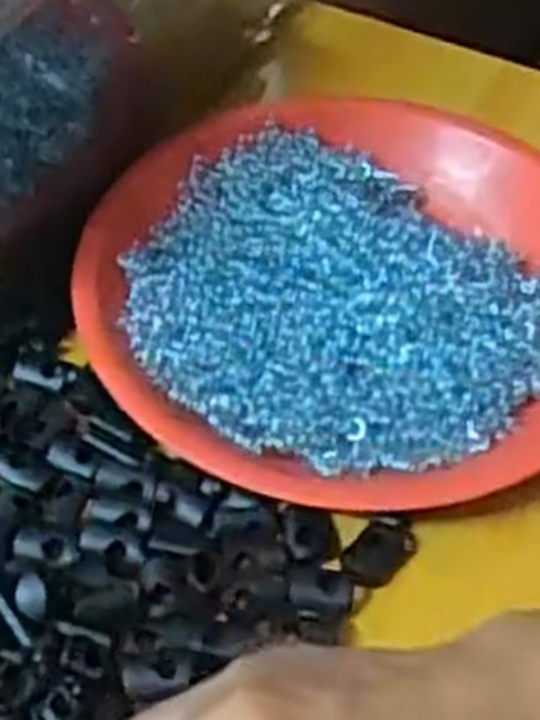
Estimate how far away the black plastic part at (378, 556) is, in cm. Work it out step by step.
Edges: (408, 518), (351, 581)
True span ≈ 2.6 cm
Span in the image = √((408 - 351)² + (581 - 518)²) = 85 px
Focal length ≈ 1220 px
Distance = focal length · true span / span in the image = 1220 · 2.6 / 85 = 37.3 cm
